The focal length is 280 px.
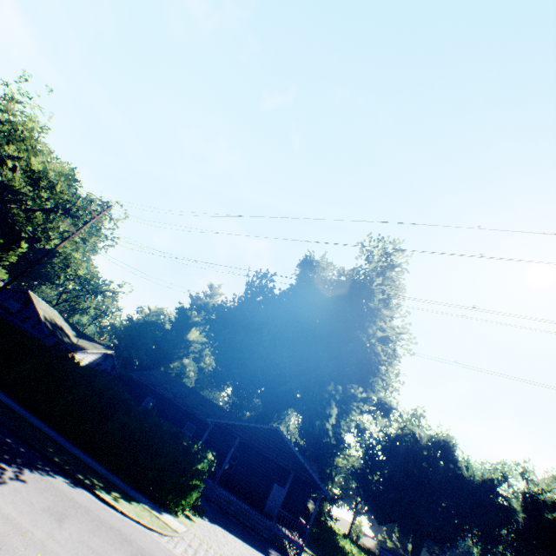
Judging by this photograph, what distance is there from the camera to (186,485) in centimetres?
1336

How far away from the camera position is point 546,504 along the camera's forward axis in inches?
1276

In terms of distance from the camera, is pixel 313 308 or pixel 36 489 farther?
pixel 313 308

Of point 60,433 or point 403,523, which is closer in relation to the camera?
point 60,433

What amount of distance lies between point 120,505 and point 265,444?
14.3 metres

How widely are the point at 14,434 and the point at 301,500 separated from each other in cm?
2321

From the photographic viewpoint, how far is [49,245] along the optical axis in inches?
1614

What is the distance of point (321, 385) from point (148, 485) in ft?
56.5

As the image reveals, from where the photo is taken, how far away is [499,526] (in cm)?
3594

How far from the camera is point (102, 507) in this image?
9641mm

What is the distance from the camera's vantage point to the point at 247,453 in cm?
2653

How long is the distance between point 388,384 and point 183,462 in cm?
3558

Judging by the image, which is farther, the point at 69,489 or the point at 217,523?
the point at 217,523

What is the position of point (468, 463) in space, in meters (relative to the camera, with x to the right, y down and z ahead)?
(31.21, 30.36, 45.50)

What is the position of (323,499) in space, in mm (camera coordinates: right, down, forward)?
(5470, 26623, 33344)

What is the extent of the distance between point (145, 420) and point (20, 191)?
67.0 m

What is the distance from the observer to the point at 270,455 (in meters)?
22.4

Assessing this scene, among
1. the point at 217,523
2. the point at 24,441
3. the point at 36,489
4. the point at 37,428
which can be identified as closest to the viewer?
the point at 36,489

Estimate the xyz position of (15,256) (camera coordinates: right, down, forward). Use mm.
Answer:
(-56453, -4572, 59719)

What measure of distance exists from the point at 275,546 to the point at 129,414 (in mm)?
15019

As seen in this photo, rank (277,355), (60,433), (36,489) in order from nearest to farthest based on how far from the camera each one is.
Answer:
(36,489) < (60,433) < (277,355)

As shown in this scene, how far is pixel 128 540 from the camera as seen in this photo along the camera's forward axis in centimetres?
852

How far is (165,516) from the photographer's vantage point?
12055 mm
